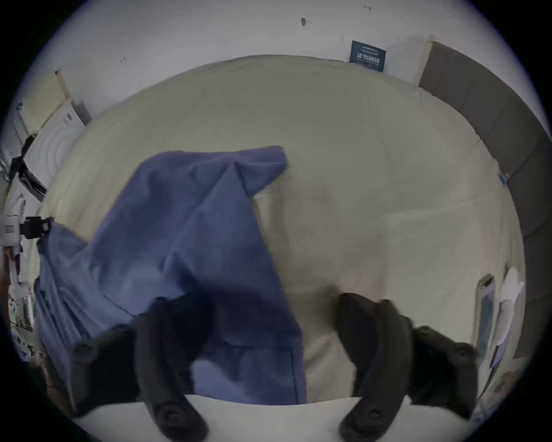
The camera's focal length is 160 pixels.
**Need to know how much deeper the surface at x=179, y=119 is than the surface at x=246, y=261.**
Approx. 3.3 in.

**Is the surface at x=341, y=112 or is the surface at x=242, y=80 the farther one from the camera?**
The surface at x=242, y=80.

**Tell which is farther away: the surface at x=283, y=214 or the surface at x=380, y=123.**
The surface at x=380, y=123.

